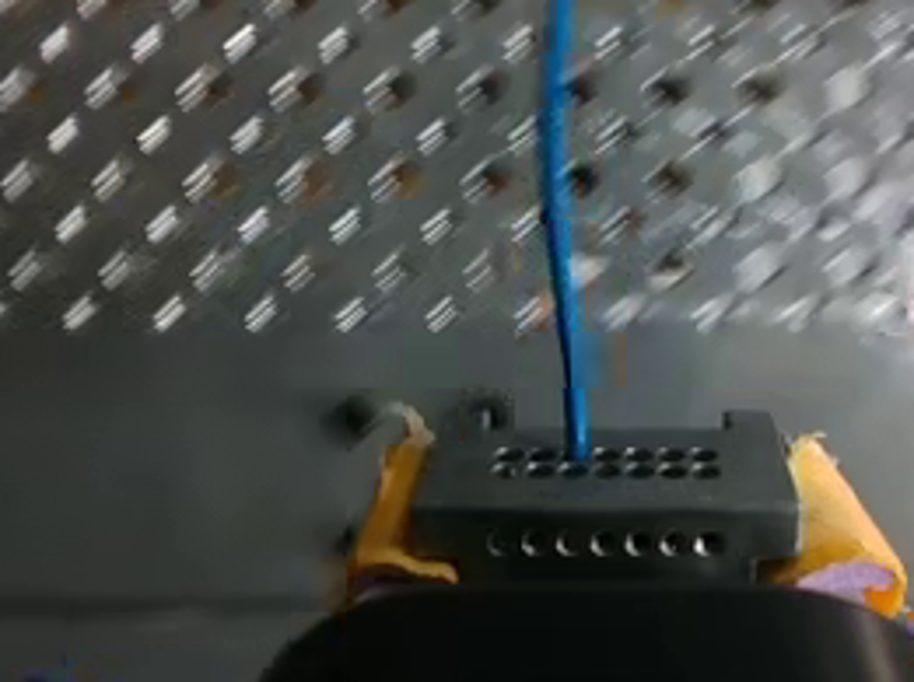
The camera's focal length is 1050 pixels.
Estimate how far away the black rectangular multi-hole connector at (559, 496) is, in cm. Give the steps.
Physical size ≈ 4.0 cm
Edges: (418, 496), (793, 496)
Apparent size = 793 − 418 = 375 px
Depth = focal length × physical size ÷ apparent size = 1050 × 4.0 ÷ 375 = 11.2 cm
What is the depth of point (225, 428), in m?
0.235
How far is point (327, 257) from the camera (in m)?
0.232
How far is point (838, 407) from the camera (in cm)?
23.5
